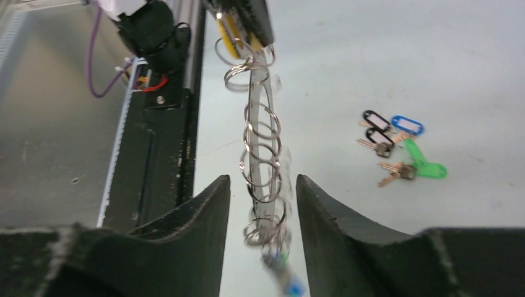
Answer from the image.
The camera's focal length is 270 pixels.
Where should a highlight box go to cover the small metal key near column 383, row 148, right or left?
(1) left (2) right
(2)
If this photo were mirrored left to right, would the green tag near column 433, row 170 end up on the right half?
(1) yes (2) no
(2)
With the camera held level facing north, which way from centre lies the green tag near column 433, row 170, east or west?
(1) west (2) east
(2)
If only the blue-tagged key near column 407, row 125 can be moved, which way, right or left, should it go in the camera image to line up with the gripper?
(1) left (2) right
(1)
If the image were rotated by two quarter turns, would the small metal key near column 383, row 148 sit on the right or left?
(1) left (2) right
(1)
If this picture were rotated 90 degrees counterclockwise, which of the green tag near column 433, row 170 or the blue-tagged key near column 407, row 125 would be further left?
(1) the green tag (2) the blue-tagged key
(2)
